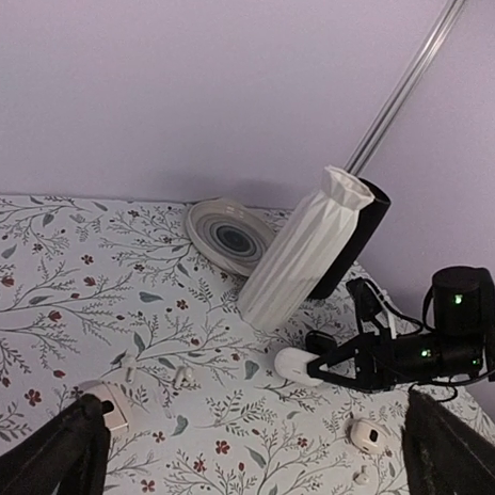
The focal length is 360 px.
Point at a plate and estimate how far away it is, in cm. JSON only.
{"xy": [234, 238], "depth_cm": 64.6}
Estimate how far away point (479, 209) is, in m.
0.660
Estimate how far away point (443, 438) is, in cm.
7.0
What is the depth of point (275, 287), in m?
0.464
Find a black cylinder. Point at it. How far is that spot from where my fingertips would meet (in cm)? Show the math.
Where the fingertips would meet: pixel (255, 418), depth ≈ 9.4 cm
Black cylinder: pixel (367, 228), depth ≈ 55.5 cm
Forward = object depth − fingertip depth = 55.5 − 9.4 = 46.1 cm
Right of the fingertips ≈ 17.8 cm
Down from the fingertips ≈ -6.0 cm
Distance = √(forward² + right² + down²) = √(46.1² + 17.8² + (-6.0)²) = 49.8 cm
